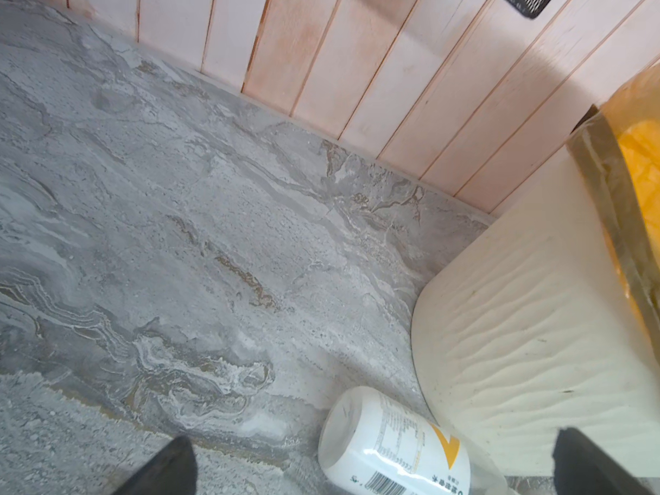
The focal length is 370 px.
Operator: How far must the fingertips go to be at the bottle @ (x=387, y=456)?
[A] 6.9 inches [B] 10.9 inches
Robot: A
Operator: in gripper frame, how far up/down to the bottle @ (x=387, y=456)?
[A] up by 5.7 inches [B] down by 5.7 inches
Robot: B
